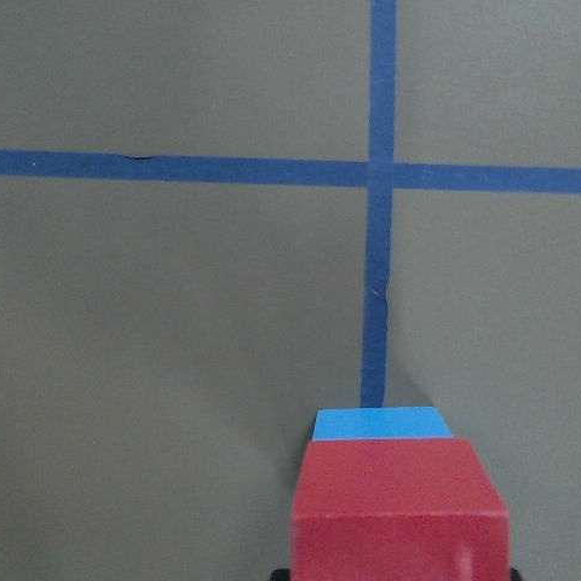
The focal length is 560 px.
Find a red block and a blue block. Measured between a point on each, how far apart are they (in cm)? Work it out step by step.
Red block: pixel (385, 508), depth ≈ 13.5 cm
Blue block: pixel (358, 423), depth ≈ 21.4 cm
Difference in the image plane ≈ 0.6 cm
Depth difference = 21.4 - 13.5 = 7.9 cm
Straight-line distance = √(difference in the image plane² + depth difference²) = √(0.6² + 7.9²) = 7.9 cm
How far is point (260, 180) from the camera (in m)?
0.224
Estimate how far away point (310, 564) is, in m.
0.132
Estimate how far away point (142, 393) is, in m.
0.230
